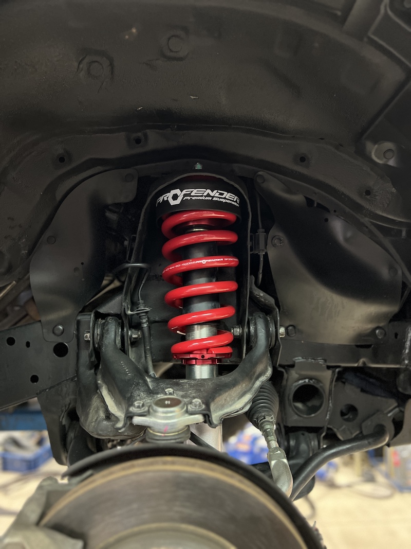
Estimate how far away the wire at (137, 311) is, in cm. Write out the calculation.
Opposite edges: (141, 263), (149, 375)
True size ≈ 18.6 cm
Size in pixels = √((149 − 141)² + (375 − 263)²) = 112 px
Focal length ≈ 410 px
Distance from the camera = focal length × true size / size in pixels = 410 × 18.6 / 112 = 68.1 cm
